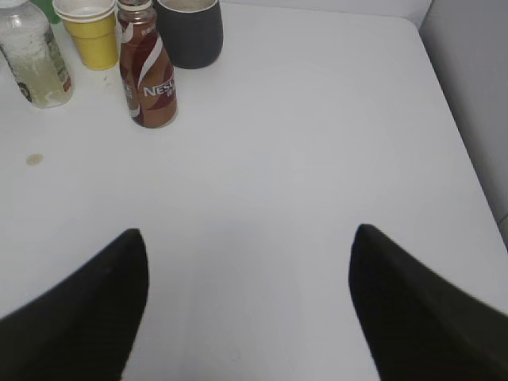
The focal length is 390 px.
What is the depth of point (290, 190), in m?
0.421
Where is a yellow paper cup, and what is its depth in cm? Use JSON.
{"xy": [94, 36], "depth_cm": 47.4}
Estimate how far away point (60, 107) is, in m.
0.468
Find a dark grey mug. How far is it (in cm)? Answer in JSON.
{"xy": [188, 31], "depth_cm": 48.4}
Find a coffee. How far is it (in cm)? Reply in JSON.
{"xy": [146, 76], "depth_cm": 39.9}
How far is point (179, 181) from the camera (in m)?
0.417
